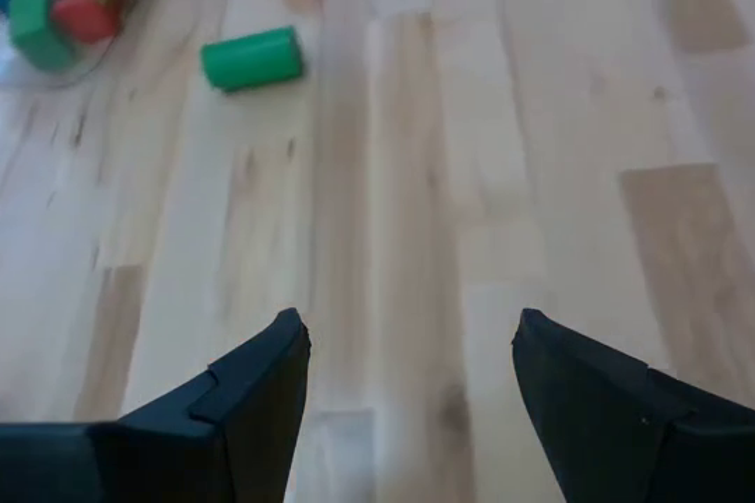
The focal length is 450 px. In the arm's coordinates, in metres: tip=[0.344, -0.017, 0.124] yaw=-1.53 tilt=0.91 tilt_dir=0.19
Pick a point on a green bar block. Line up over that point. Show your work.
Green bar block: at (42, 44)
Spot straight below the gripper: (438, 423)
Gap right in the image ≈ -0.265 m
Gap up in the image ≈ 0.266 m
Image right, in the arm's axes = (cos(yaw), sin(yaw)) = (cos(-1.53), sin(-1.53)) = (0.041, -0.999)
Image up, in the arm's axes = (-sin(yaw), cos(yaw)) = (0.999, 0.041)
Move = gap right × image right + gap up × image up = -0.265 × (0.041, -0.999) + 0.266 × (0.999, 0.041) = (0.255, 0.276) m
Target = tip + move = (0.344, -0.017) + (0.255, 0.276) = (0.599, 0.259) m
Distance to move = √(0.255² + 0.276²) = 0.376 m
Lined up to begin with (within 0.02 m)? 0.376 ≥ 0.02, so no
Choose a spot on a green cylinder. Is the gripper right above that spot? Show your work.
Green cylinder: at (256, 60)
Spot straight below the gripper: (438, 423)
Gap right in the image ≈ -0.094 m
Gap up in the image ≈ 0.215 m
Image right, in the arm's axes = (cos(yaw), sin(yaw)) = (cos(-1.53), sin(-1.53)) = (0.041, -0.999)
Image up, in the arm's axes = (-sin(yaw), cos(yaw)) = (0.999, 0.041)
Move = gap right × image right + gap up × image up = -0.094 × (0.041, -0.999) + 0.215 × (0.999, 0.041) = (0.211, 0.103) m
Target = tip + move = (0.344, -0.017) + (0.211, 0.103) = (0.555, 0.086) m
Distance to move = √(0.211² + 0.103²) = 0.235 m
Lined up (within 0.02 m)? 0.235 ≥ 0.02, so no
